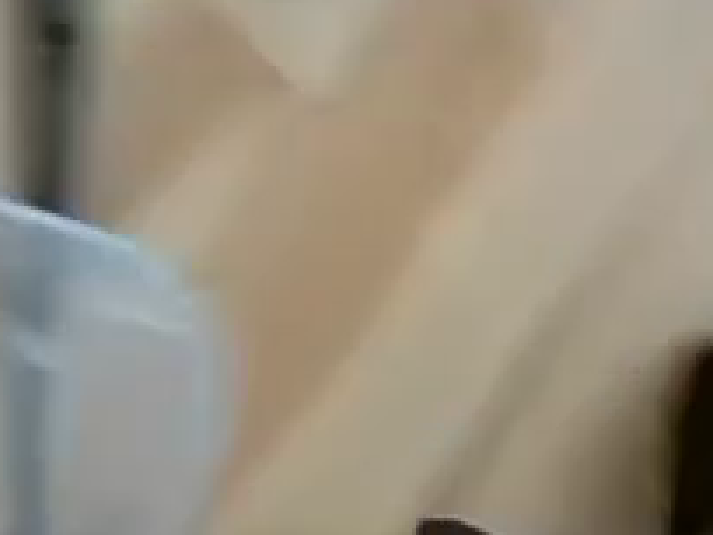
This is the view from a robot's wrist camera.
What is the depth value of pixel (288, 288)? 257 mm
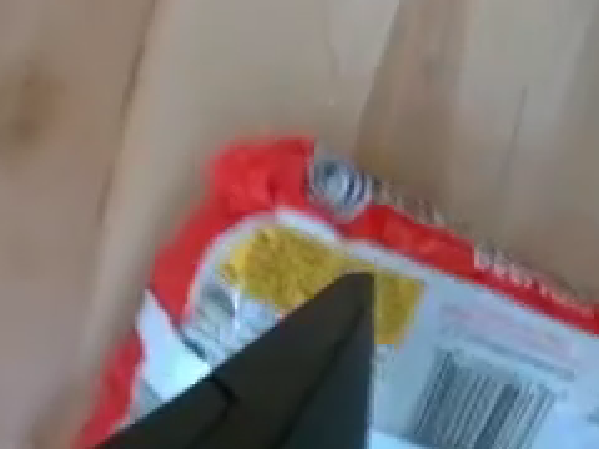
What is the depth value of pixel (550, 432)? 166 mm
